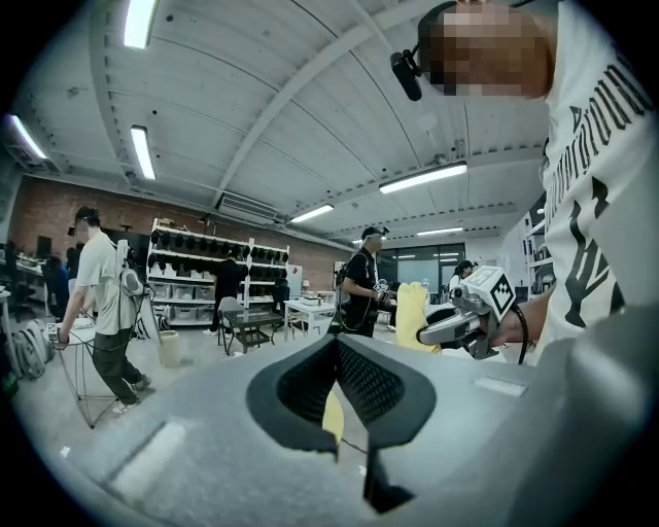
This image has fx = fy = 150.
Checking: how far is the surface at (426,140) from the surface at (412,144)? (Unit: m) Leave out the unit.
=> 0.19
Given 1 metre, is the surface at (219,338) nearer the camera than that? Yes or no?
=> no
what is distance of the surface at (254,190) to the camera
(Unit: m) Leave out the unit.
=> 2.95
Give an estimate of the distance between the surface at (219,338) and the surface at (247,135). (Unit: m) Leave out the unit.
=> 2.98
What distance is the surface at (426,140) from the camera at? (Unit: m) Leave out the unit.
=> 1.47
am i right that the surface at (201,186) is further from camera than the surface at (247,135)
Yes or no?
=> yes
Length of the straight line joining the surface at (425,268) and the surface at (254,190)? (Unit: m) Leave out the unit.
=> 5.84
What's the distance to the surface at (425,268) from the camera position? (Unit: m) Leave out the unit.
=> 5.20
